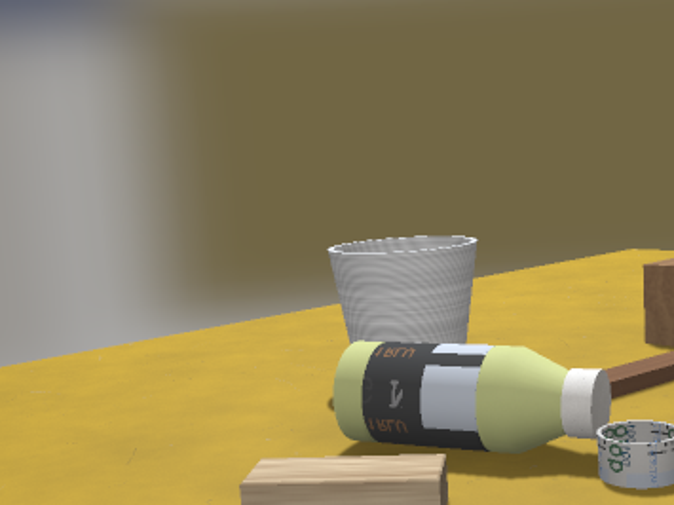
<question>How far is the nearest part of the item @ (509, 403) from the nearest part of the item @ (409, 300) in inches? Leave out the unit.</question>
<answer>2.2</answer>
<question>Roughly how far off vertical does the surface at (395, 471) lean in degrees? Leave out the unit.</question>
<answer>89</answer>
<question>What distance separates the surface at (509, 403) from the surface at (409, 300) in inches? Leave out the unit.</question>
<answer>5.5</answer>
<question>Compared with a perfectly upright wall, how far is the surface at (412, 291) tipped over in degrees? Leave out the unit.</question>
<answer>9</answer>
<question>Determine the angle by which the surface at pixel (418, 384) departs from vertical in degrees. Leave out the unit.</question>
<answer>26</answer>
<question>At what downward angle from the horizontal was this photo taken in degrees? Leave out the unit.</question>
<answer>6</answer>
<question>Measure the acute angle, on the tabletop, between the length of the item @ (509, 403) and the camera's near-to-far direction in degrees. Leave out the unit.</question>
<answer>59</answer>
